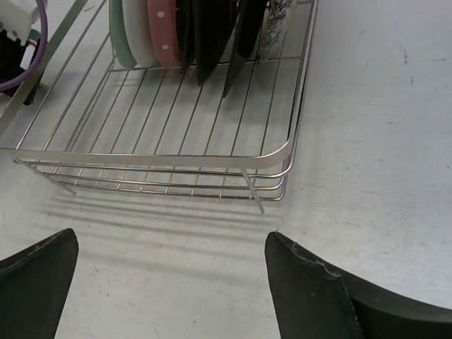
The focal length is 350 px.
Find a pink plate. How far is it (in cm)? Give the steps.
Location: (161, 13)
Edges: (150, 24), (175, 22)
Span in the image = sqrt((175 - 150)^2 + (24 - 22)^2) = 25 px
True span ≈ 2.7 cm
Depth = focal length * true span / span in the image = 350 * 2.7 / 25 = 37.8 cm
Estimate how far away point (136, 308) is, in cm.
33.6
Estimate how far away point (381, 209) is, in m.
0.310
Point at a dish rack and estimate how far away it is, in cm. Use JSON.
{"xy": [137, 130], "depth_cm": 46.1}
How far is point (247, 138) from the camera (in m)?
0.397
